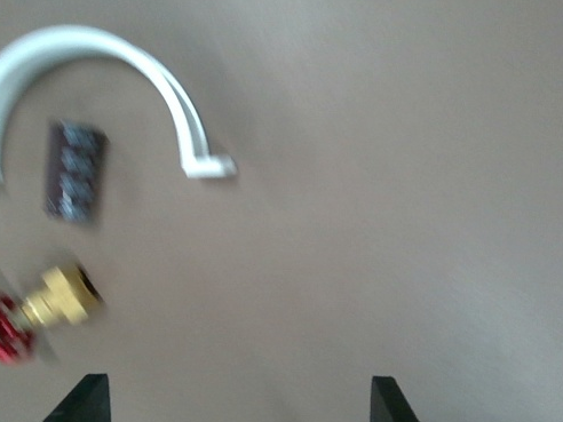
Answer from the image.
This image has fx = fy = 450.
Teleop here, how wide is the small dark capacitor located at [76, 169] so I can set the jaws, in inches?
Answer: Just about 1.3 in.
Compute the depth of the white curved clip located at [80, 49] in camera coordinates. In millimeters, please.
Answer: I'd say 285 mm.
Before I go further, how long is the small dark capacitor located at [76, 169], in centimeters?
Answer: That's around 6.2 cm.
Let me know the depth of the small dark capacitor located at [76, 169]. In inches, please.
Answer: Its depth is about 11.2 in.
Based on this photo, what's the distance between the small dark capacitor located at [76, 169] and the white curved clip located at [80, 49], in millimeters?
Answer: Straight line: 78 mm.
